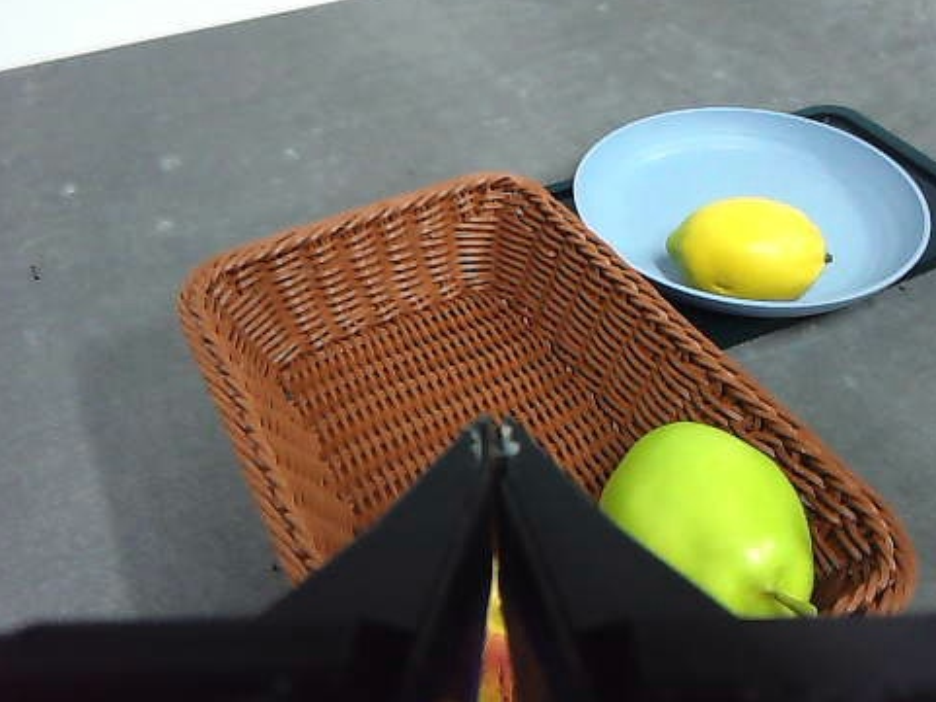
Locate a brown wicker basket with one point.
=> (384, 329)
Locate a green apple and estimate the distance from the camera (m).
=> (711, 516), 0.29 m
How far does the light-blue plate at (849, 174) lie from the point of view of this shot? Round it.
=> 0.56 m
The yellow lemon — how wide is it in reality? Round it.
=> 0.05 m
